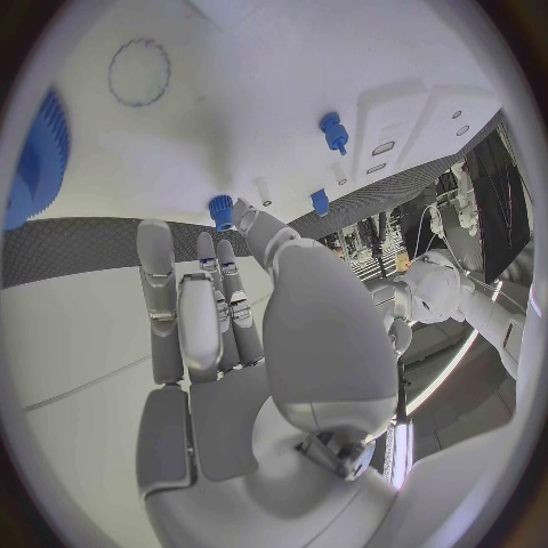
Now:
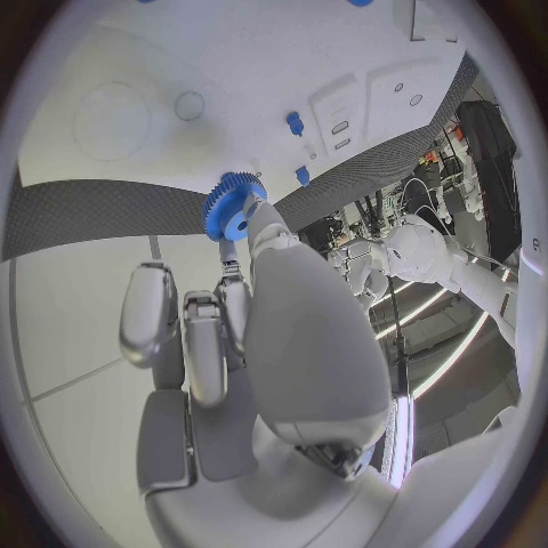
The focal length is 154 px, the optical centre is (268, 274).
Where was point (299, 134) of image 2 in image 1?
[340, 149]
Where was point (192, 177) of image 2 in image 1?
[167, 203]
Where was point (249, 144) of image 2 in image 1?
[260, 155]
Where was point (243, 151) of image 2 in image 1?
[249, 165]
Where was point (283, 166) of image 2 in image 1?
[299, 189]
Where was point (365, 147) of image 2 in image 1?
[393, 172]
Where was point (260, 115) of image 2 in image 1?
[287, 109]
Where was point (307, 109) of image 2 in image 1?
[353, 111]
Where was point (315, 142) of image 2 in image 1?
[346, 161]
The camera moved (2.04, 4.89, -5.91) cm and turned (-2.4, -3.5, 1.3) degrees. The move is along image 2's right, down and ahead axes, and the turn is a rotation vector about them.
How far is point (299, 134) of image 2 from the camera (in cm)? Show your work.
In image 1: (340, 149)
Lens distortion: too large to triangulate
Depth ≈ 13.5 cm
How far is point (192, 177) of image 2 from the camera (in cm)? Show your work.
In image 1: (167, 203)
Lens distortion: too large to triangulate
Depth ≈ 16.4 cm
